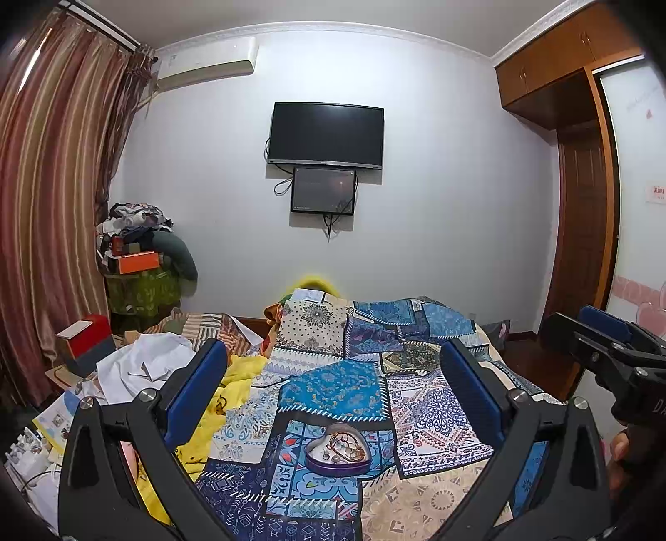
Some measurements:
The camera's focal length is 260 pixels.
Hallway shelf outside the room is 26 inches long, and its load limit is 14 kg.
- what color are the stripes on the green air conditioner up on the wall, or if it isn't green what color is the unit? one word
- White
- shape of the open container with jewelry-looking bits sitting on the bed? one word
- Heart
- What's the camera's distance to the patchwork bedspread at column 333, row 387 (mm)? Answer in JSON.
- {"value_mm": 516}
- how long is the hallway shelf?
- The hallway shelf is 26 inches long.
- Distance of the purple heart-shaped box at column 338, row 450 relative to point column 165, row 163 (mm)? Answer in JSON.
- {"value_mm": 2084}
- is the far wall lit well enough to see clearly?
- Yes, it's bright and clear
